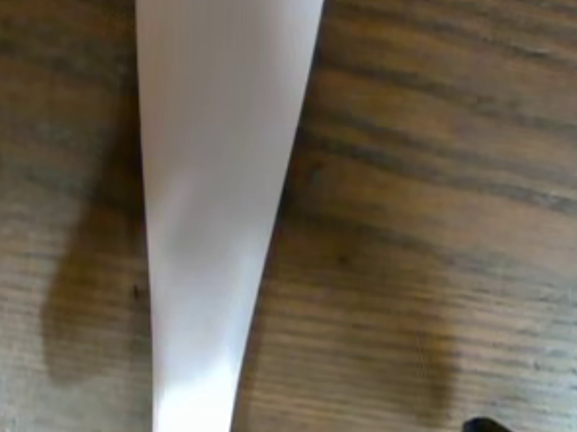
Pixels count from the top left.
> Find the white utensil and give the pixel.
225,171
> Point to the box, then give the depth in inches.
no box visible
